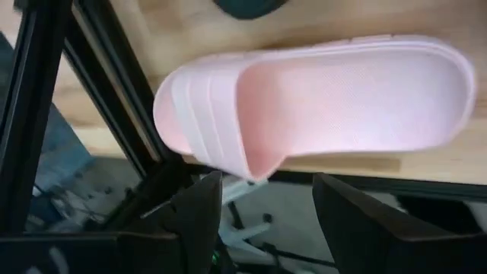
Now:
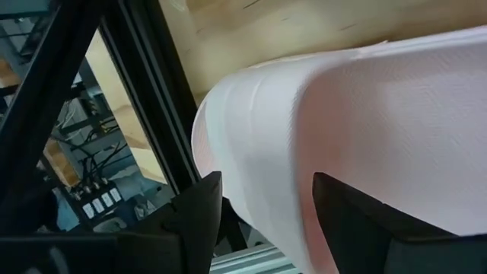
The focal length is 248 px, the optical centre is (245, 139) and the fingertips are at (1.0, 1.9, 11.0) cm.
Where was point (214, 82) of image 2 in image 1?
[169, 69]
